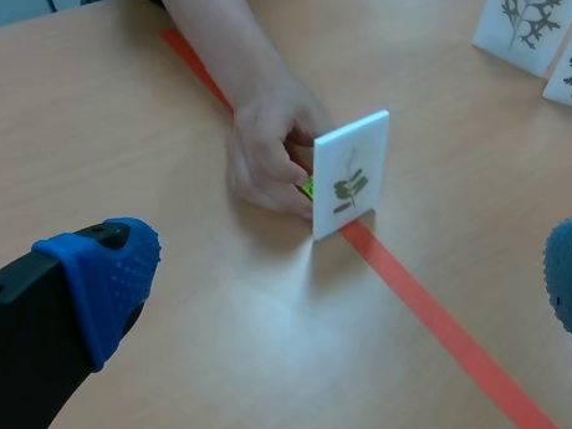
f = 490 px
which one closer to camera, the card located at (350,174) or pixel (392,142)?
The card located at (350,174)
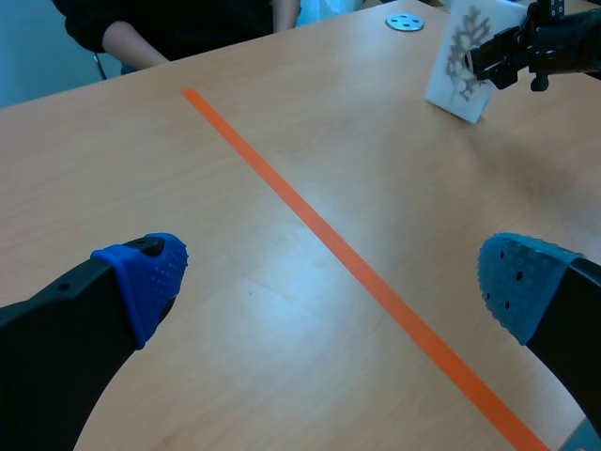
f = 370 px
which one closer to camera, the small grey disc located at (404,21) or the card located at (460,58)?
The card
